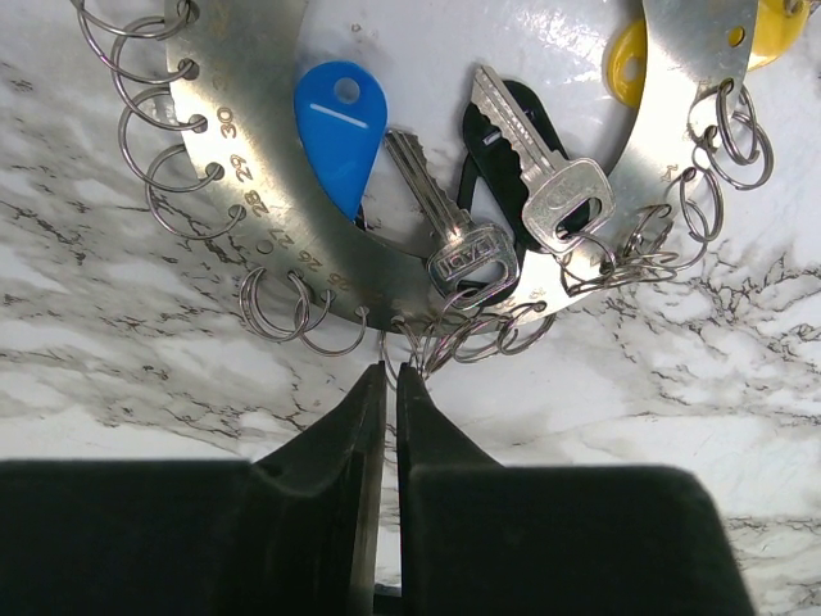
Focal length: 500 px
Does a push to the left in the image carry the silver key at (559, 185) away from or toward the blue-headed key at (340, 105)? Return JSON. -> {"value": "toward"}
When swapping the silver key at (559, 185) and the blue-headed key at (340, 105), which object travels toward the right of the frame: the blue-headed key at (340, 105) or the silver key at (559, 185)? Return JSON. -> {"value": "the blue-headed key"}
